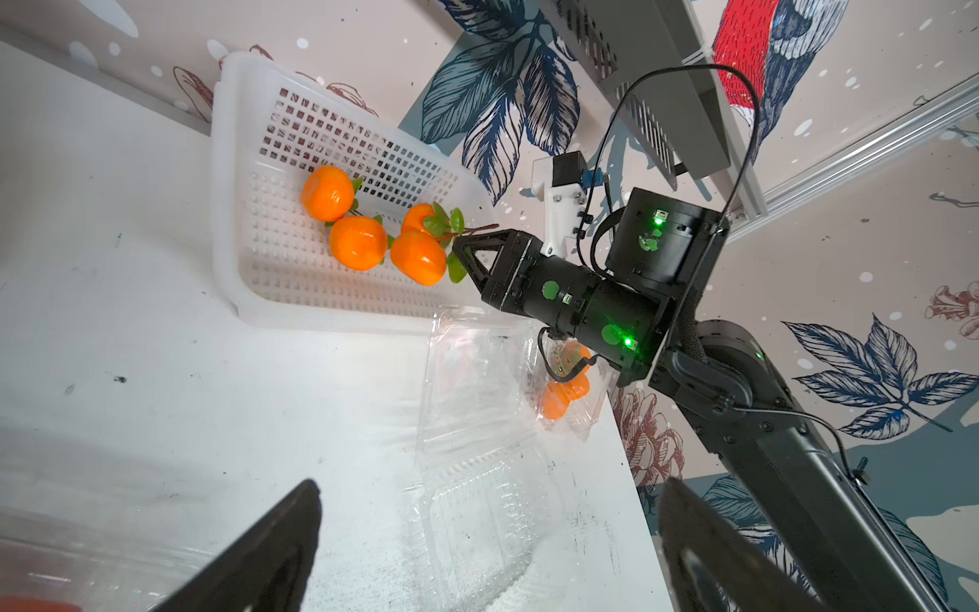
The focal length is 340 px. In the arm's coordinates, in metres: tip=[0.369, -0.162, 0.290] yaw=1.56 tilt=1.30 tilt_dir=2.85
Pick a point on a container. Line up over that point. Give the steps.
Container: at (283, 128)
Going straight down, the gripper lands at: (215, 570)
Error right in the picture ≈ -0.114 m, ignoring height (the point only appears right of the landing spot because of the viewpoint)
Error up in the picture ≈ 0.361 m
Picture right, in the arm's axes = (cos(yaw), sin(yaw)) = (cos(1.56), sin(1.56)) = (0.011, 1.000)
Picture up, in the arm's axes = (-sin(yaw), cos(yaw)) = (-1.000, 0.011)
Move = error right × picture right + error up × picture up = -0.114 × (0.011, 1.000) + 0.361 × (-1.000, 0.011) = (-0.362, -0.110) m
Goal = tip + move = (0.369, -0.162) + (-0.362, -0.110) = (0.007, -0.272) m
Distance to move = √((-0.362)² + (-0.110)²) = 0.378 m
Lined up to begin with (within 0.02 m)? 0.378 ≥ 0.02, so no
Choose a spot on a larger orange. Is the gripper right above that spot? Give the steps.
Larger orange: at (328, 189)
Going straight down, the gripper lands at: (215, 570)
Error right in the picture ≈ -0.049 m, ignoring height (the point only appears right of the landing spot because of the viewpoint)
Error up in the picture ≈ 0.311 m
Picture right, in the arm's axes = (cos(yaw), sin(yaw)) = (cos(1.56), sin(1.56)) = (0.011, 1.000)
Picture up, in the arm's axes = (-sin(yaw), cos(yaw)) = (-1.000, 0.011)
Move = error right × picture right + error up × picture up = -0.049 × (0.011, 1.000) + 0.311 × (-1.000, 0.011) = (-0.312, -0.046) m
Goal = tip + move = (0.369, -0.162) + (-0.312, -0.046) = (0.057, -0.208) m
Distance to move = √((-0.312)² + (-0.046)²) = 0.315 m
Lined up (within 0.02 m)? 0.315 ≥ 0.02, so no
